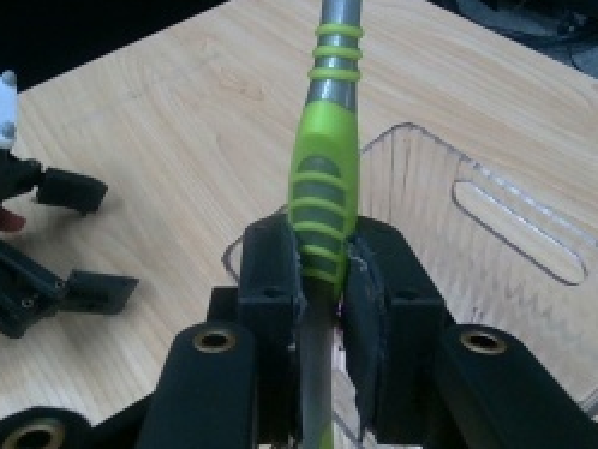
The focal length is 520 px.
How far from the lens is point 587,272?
17.8 centimetres

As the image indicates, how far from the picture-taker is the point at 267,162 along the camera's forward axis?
0.371 metres

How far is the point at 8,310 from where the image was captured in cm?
23.1

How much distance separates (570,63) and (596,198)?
137.9 cm

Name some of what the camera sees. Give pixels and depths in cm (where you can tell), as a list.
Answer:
- green handle (323, 207): 9.5 cm
- slot-shaped handle cut-out (517, 231)

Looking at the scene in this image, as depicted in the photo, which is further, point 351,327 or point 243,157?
point 243,157

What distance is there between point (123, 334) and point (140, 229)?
3.16 inches

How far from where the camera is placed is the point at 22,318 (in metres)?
0.231

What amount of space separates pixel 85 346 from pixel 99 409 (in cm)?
4.0

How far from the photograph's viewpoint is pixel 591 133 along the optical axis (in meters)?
0.366

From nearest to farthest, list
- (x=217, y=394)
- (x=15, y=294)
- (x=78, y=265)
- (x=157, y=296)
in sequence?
(x=217, y=394)
(x=15, y=294)
(x=157, y=296)
(x=78, y=265)

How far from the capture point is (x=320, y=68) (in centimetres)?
9.2

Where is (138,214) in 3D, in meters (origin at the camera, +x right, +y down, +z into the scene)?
(-0.110, -0.006, 0.348)

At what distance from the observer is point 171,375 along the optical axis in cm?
6.4

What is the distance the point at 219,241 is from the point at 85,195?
0.316ft

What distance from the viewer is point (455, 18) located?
0.480m

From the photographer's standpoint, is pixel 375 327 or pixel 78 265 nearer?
pixel 375 327

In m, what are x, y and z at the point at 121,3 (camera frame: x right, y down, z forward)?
(-0.242, -0.299, 0.698)
